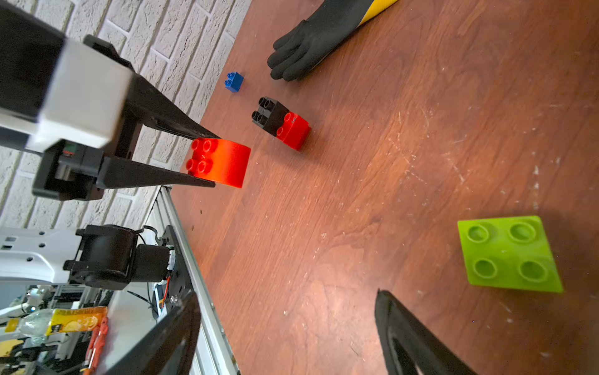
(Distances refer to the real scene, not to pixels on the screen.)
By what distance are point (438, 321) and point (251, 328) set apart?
18.3cm

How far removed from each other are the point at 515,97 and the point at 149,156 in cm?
73.0

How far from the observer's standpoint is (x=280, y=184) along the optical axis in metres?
0.260

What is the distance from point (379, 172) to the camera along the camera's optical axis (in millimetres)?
177

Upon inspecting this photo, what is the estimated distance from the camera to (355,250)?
0.173m

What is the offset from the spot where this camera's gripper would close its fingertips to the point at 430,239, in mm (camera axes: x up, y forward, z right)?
(16, 45, 94)

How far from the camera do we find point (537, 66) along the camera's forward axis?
12.7 cm

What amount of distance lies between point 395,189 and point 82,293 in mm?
1051

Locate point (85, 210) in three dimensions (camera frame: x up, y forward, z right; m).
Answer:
(-0.066, 0.559, -0.541)

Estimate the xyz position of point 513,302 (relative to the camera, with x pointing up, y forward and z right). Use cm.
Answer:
(-5.7, 10.8, 11.6)

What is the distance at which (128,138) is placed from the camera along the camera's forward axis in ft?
0.561

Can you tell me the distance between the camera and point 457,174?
139 mm

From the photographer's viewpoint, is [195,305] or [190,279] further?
[190,279]

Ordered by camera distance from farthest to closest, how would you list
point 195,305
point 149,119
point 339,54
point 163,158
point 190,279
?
1. point 163,158
2. point 190,279
3. point 339,54
4. point 149,119
5. point 195,305

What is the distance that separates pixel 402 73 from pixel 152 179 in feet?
0.745

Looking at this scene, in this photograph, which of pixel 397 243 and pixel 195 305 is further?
pixel 397 243

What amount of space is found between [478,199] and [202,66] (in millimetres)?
697

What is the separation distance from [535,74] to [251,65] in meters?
0.412

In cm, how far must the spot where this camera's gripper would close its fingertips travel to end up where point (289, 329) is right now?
12.7

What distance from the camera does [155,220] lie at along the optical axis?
574 millimetres

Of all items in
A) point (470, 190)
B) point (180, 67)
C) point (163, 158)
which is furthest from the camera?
point (163, 158)

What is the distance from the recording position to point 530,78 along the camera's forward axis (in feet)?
0.418

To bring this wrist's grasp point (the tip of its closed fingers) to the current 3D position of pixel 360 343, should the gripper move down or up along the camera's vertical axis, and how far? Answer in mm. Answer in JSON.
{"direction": "down", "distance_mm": 57}

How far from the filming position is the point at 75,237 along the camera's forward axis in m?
0.327

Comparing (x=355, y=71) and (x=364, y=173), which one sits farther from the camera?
(x=355, y=71)

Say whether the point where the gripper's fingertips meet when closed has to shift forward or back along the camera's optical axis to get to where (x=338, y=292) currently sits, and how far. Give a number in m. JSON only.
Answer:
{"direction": "forward", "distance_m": 0.078}

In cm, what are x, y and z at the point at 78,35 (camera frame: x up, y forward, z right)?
(30.7, 46.4, -46.7)
